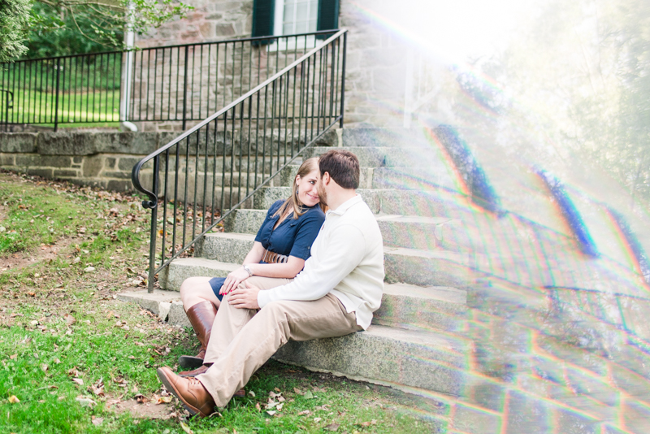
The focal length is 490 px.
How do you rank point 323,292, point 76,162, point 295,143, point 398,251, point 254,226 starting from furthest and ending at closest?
1. point 76,162
2. point 295,143
3. point 254,226
4. point 398,251
5. point 323,292

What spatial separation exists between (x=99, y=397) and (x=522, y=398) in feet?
6.23

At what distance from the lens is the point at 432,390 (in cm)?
238

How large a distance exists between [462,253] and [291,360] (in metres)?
1.13

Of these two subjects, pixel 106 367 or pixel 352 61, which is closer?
pixel 106 367

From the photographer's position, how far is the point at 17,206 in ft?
16.7

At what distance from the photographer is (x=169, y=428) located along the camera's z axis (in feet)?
6.93

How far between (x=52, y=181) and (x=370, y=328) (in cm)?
552

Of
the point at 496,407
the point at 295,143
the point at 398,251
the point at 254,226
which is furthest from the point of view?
the point at 295,143

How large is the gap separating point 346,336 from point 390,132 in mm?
2649

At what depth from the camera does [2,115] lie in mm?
7355

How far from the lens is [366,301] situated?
97.9 inches

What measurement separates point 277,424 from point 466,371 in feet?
2.89

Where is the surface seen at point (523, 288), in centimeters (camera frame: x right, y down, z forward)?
(59, 21, 144)

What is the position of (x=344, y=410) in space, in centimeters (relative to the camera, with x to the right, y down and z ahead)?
(9, 90, 228)

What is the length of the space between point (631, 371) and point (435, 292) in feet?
4.94

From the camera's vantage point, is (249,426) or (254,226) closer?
(249,426)

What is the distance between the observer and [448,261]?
2.87 meters

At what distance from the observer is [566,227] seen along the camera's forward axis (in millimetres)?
1262

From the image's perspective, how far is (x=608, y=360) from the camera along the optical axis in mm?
1308

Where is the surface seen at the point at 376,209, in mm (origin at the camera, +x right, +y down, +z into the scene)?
(399, -60, 3785)

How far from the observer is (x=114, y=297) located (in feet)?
11.5

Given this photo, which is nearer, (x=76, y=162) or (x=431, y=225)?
(x=431, y=225)
